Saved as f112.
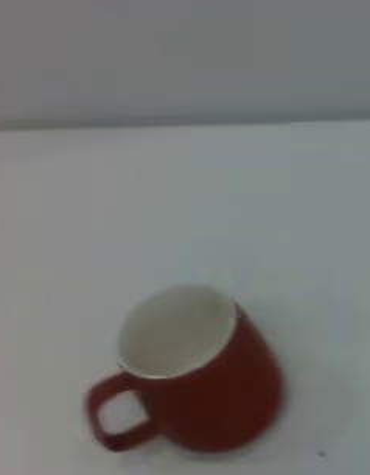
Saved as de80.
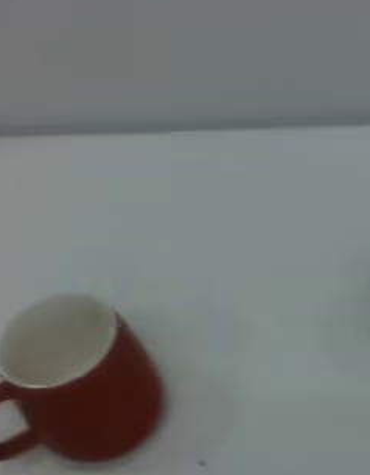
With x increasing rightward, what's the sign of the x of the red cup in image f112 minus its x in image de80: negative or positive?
positive
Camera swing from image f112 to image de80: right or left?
right
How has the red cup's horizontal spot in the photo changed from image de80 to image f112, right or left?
right
